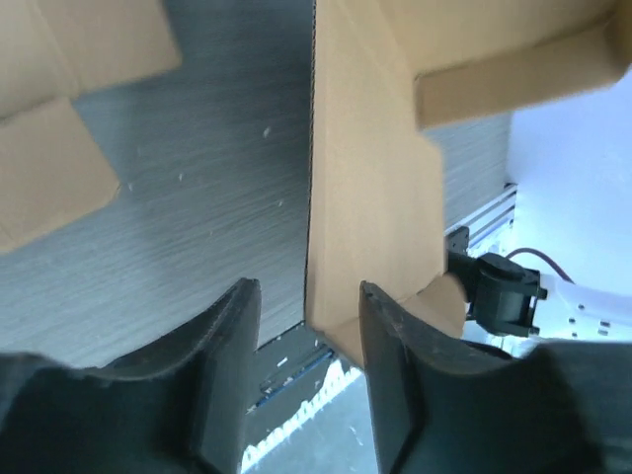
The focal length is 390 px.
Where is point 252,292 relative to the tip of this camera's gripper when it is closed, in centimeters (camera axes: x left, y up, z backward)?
(1.8, 0.0, 1.8)

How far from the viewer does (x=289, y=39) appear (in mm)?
312

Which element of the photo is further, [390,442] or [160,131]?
[160,131]

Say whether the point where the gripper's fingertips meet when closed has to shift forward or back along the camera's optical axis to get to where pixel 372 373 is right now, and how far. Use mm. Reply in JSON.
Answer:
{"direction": "back", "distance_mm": 30}

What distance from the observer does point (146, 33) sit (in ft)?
0.779

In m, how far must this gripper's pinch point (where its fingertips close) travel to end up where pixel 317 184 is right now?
0.045

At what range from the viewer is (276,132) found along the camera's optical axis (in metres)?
0.324

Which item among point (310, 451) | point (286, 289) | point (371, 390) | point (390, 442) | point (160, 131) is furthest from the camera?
point (310, 451)

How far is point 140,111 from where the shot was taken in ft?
0.804

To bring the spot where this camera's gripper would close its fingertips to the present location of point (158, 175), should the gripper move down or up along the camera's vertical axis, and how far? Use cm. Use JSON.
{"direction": "up", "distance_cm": 6.2}

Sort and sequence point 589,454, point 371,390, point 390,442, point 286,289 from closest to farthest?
point 589,454, point 390,442, point 371,390, point 286,289

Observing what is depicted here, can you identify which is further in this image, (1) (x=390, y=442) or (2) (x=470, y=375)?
(1) (x=390, y=442)

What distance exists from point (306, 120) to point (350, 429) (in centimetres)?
40.2

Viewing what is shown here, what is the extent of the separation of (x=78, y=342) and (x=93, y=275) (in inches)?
1.80

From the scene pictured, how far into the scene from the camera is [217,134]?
28.7 centimetres

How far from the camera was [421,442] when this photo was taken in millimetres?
69

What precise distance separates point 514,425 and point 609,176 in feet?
2.423

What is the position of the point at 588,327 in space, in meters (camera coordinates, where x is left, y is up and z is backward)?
(-0.297, -0.097, -0.420)

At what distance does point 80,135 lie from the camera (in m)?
0.212

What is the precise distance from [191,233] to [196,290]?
0.154 ft

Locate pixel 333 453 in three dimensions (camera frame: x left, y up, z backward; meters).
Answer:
(-0.021, -0.279, -0.500)

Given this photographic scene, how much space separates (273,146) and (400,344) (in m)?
0.266

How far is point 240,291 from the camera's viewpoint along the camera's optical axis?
125mm

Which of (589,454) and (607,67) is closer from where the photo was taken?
(589,454)

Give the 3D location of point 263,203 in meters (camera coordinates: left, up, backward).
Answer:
(0.046, 0.030, -0.331)

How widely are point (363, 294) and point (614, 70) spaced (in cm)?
27.7

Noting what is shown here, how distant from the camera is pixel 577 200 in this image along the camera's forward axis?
2.196 feet
